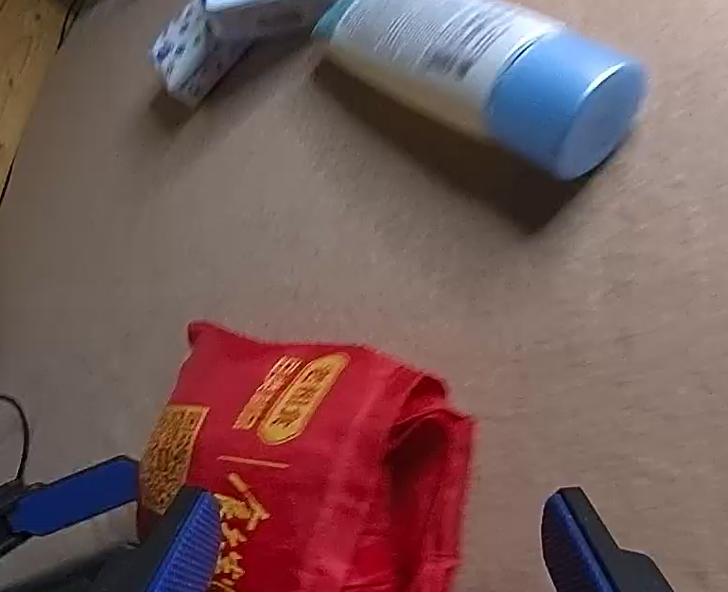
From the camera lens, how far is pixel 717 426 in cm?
12.4

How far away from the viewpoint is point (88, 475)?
20.3 centimetres

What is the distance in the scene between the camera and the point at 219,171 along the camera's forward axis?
0.907 feet

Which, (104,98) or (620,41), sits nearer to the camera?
(620,41)

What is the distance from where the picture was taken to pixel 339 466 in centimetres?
13.9

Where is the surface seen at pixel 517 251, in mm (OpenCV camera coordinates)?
(46, -14, 171)

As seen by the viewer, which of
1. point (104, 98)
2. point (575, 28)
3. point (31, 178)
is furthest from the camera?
point (31, 178)

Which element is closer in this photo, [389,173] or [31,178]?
[389,173]

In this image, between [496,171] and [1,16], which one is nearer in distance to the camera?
[496,171]

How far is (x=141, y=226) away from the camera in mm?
310

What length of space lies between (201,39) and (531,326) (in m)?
0.228

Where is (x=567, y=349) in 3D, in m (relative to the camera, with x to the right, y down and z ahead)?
(0.056, 0.014, 0.154)

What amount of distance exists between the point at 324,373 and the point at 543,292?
2.60 inches

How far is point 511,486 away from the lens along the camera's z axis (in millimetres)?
152

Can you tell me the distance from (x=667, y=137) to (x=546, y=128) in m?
0.040

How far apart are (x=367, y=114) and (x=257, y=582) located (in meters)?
0.173

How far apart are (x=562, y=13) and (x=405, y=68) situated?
62mm

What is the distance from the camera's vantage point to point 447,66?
17.0cm

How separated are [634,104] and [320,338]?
130 millimetres

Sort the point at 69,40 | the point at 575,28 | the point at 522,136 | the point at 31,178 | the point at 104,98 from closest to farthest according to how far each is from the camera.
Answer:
the point at 522,136, the point at 575,28, the point at 104,98, the point at 31,178, the point at 69,40

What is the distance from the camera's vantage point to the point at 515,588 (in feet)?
0.464

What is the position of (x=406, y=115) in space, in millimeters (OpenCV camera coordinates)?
(16, -68, 214)

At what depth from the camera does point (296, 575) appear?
0.426 feet
